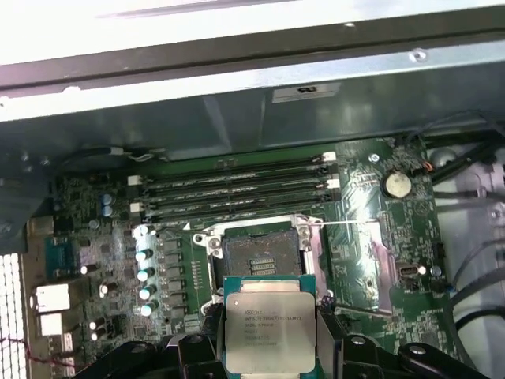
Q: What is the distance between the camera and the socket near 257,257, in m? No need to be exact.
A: I'd say 0.24 m.
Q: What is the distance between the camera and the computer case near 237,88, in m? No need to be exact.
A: I'd say 0.10 m.
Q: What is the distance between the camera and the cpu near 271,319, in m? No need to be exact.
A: I'd say 0.15 m.
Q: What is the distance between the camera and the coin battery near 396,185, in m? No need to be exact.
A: I'd say 0.24 m.
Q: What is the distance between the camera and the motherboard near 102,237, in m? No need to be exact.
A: I'd say 0.25 m.
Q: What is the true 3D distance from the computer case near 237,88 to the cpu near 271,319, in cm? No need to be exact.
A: It comes to 11 cm.
